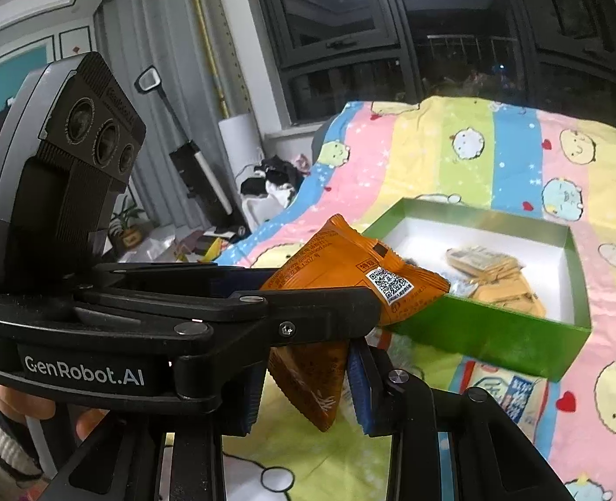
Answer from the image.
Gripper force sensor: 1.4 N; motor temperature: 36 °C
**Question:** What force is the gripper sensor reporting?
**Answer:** 1.4 N

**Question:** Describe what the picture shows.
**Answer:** A black gripper grasps an orange packet above a colourful cartoon-patterned cloth, with an open box of packets behind it and a curtain and dark windows in the background.

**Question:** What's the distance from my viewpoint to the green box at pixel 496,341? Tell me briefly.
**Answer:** Looking through the camera, the green box at pixel 496,341 is about 180 mm away.

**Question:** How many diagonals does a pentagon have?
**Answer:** A pentagon has five diagonals.

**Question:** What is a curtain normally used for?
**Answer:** It is used to cover a window to block light and give privacy.

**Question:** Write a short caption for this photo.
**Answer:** A black gripper holds an orange packet near an open green box.

